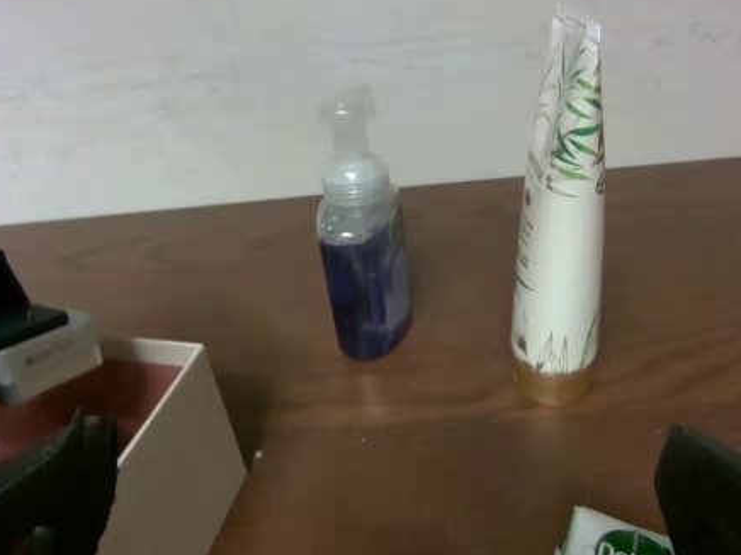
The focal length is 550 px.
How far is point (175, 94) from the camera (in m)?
0.543
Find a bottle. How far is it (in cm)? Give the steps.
Location: (361, 224)
Opposite edges: (318, 230), (400, 215)
Size in pixels = √((400 - 318)² + (230 - 215)²) = 83 px
True size ≈ 5.3 cm
Distance from the camera = focal length · true size / size in pixels = 550 · 5.3 / 83 = 35.1 cm
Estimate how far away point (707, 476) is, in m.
0.081
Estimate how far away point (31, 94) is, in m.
0.542
